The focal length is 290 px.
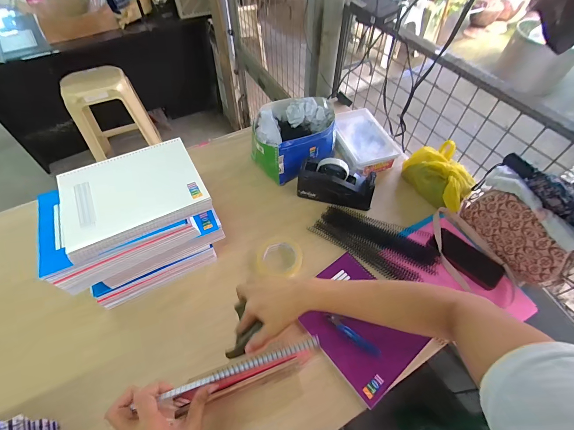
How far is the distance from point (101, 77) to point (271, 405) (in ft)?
6.900

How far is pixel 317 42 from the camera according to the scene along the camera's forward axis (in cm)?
101.1

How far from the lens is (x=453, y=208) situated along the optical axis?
2.365 ft

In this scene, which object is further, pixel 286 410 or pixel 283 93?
pixel 283 93

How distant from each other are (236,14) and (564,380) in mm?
2121

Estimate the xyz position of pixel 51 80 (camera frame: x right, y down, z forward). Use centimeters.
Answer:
(-157.3, -90.0, 190.5)

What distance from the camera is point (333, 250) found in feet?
2.294

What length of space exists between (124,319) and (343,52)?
1.057 m

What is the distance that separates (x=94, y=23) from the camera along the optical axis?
1.746 metres

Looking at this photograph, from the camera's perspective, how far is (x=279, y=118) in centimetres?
87.8

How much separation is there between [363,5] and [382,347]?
0.889 metres

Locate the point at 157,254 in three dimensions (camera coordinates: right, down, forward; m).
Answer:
(-0.267, 0.081, 0.589)

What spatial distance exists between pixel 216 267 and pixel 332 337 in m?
0.298

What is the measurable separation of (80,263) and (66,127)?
218.2cm

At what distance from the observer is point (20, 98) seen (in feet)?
6.110

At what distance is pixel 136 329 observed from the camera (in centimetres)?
62.9

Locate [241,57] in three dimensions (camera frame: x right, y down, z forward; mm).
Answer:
(-316, -1089, 1970)

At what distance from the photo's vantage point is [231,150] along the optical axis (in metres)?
0.899

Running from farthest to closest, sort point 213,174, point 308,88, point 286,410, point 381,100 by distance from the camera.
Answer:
point 308,88
point 381,100
point 213,174
point 286,410

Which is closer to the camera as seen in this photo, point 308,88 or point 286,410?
point 286,410

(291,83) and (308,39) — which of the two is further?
(291,83)

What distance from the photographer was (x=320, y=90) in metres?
1.133

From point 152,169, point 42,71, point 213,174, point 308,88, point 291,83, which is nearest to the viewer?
point 152,169
